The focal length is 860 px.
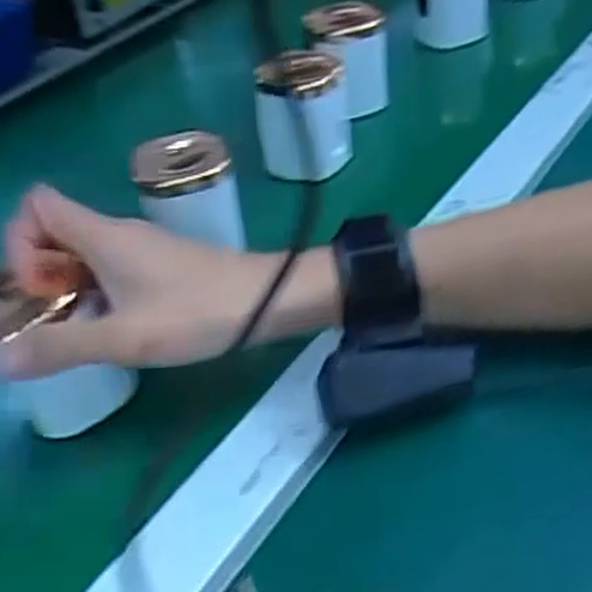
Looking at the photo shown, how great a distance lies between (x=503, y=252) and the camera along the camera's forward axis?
1.311ft

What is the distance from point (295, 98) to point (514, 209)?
7.32 inches

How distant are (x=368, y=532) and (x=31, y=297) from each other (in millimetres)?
187

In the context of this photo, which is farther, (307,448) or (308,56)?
(308,56)

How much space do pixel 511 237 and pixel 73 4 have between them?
517 mm

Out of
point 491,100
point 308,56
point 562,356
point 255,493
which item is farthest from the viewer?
point 491,100

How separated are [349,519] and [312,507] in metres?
0.017

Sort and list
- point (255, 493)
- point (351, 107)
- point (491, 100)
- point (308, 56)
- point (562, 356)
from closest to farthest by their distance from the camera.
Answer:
point (255, 493)
point (562, 356)
point (308, 56)
point (351, 107)
point (491, 100)

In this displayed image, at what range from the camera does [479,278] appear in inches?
15.75

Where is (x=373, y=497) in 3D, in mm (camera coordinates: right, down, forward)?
(34, 89, 391)

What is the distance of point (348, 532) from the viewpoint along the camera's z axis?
1.272 ft

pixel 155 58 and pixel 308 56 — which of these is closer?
pixel 308 56

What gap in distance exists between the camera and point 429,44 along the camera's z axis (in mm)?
730

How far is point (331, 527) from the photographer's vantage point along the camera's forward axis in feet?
1.271

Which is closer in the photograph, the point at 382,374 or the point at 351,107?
the point at 382,374

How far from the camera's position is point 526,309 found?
407 millimetres

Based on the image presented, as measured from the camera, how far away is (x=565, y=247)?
1.320ft

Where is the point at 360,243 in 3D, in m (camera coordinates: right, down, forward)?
(0.029, -0.023, 0.384)

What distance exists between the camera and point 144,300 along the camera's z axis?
1.206 feet

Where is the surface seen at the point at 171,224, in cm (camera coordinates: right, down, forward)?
(-7.0, -4.0, 48.6)

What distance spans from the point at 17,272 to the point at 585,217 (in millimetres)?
265

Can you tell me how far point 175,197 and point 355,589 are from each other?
21.8 cm

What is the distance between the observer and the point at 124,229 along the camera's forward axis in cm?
38.8
